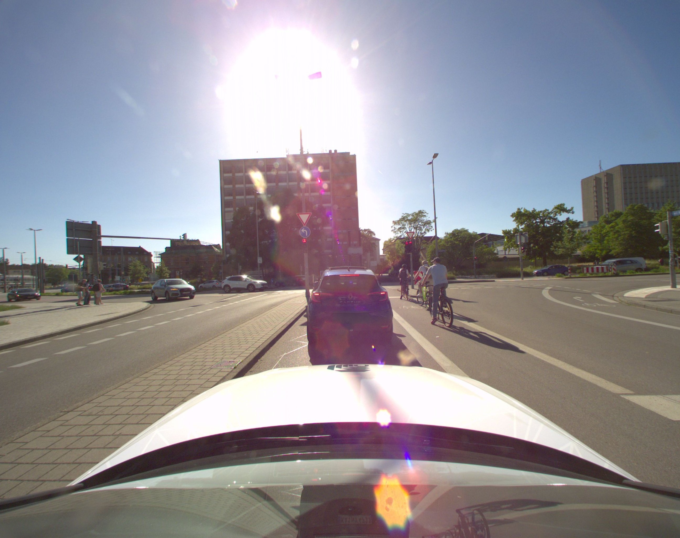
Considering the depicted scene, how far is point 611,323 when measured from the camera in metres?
6.60

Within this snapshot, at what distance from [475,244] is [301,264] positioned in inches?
1278

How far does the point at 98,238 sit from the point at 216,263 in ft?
196

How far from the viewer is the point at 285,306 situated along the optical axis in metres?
10.2

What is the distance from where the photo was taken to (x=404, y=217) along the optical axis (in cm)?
6619

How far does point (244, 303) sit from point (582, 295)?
16.4 m

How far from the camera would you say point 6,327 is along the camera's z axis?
32.2 feet

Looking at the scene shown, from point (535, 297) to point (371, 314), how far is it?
10.7 m

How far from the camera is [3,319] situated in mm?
12628

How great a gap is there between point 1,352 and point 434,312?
34.5ft

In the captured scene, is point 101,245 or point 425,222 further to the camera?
point 425,222

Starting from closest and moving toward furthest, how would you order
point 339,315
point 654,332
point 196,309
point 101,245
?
point 339,315 → point 654,332 → point 196,309 → point 101,245

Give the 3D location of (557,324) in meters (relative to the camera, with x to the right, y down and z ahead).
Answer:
(5.57, 1.46, 6.66)

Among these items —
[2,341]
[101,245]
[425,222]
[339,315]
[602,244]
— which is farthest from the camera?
[425,222]

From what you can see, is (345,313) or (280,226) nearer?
(345,313)

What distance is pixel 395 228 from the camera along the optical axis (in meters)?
69.6

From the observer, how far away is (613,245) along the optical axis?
183 feet

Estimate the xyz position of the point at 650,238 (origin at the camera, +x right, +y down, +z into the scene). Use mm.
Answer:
(53094, -5023, 44144)

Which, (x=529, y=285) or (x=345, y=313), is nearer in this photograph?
(x=345, y=313)

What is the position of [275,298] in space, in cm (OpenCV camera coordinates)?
(-411, 181, 1508)

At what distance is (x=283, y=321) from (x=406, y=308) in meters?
4.75

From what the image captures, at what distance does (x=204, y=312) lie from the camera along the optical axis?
1068cm

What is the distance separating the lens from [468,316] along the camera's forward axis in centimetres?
787
